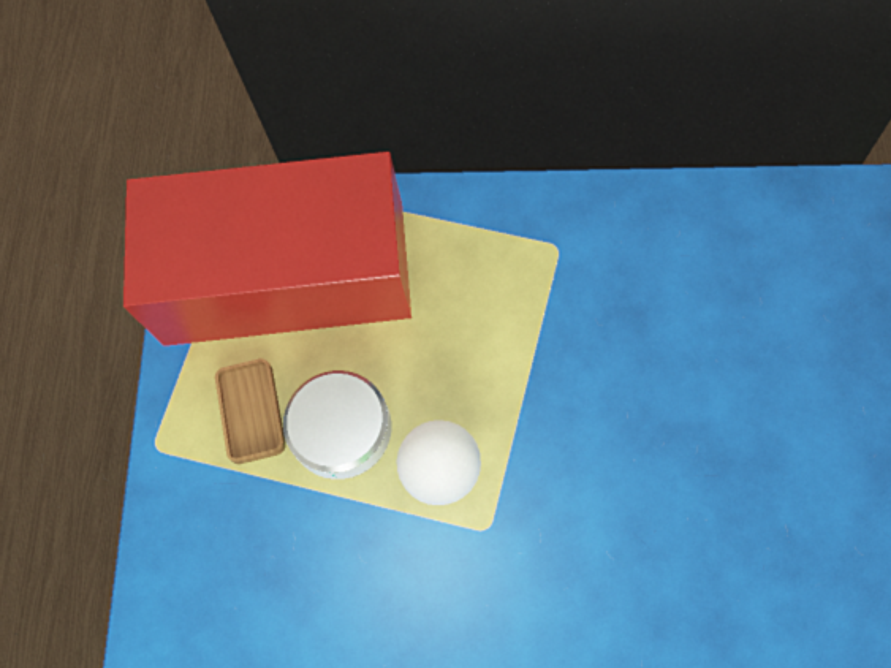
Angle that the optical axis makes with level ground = 70 deg
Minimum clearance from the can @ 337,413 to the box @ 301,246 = 0.05 m
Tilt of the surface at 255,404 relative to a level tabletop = 0 deg
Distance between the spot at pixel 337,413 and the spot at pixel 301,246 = 0.14 m
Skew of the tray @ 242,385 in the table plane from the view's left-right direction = 77 deg
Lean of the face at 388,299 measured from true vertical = 0 deg
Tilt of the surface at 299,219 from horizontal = 0 deg
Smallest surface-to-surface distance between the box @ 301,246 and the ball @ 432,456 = 0.10 m
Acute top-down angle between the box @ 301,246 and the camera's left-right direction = 5 deg
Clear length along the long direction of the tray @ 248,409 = 0.08 m
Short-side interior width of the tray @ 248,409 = 0.04 m
